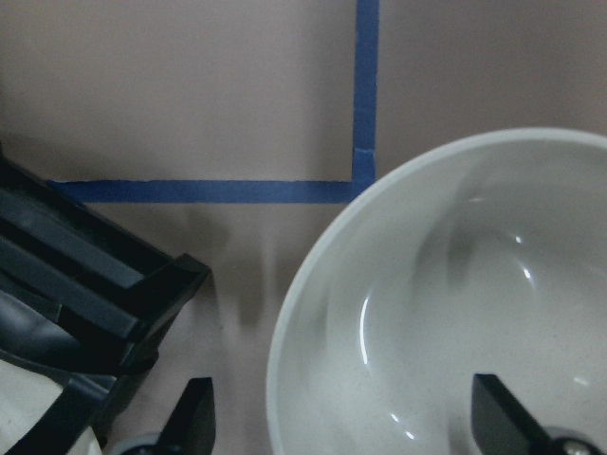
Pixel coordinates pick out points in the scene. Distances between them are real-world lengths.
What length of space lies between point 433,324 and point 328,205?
7.0 centimetres

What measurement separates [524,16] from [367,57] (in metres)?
0.069

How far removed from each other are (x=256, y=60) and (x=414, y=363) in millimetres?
149

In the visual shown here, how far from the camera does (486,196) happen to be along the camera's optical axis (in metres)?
0.171

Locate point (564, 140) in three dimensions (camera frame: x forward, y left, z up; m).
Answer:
(0.123, -0.073, 0.025)

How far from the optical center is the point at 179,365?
7.82 inches

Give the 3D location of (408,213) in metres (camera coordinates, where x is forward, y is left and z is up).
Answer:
(0.170, -0.040, 0.006)

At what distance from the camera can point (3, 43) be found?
0.601 feet

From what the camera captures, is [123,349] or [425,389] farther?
[425,389]

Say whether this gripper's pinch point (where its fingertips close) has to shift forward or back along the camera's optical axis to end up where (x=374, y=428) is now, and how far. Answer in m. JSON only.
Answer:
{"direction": "forward", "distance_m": 0.025}

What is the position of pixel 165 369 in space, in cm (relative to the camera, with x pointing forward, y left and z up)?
(19.9, 6.3, -6.3)

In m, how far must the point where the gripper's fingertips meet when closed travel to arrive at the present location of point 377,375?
0.040

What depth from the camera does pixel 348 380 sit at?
187mm

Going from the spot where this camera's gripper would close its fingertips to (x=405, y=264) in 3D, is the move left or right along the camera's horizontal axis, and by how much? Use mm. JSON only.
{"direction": "right", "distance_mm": 30}

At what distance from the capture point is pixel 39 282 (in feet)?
0.374

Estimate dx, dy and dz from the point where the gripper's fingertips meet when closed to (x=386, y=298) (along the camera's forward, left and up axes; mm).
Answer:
(29, -22, 28)

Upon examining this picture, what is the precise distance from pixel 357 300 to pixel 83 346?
0.111 meters

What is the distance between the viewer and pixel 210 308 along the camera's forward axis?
19.6 cm

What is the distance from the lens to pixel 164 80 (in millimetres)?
186

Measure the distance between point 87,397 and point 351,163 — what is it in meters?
0.141

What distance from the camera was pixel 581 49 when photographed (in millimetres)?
187

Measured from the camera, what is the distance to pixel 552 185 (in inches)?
6.08

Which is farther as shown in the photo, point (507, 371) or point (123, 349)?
point (507, 371)

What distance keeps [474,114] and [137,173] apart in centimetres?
14.7
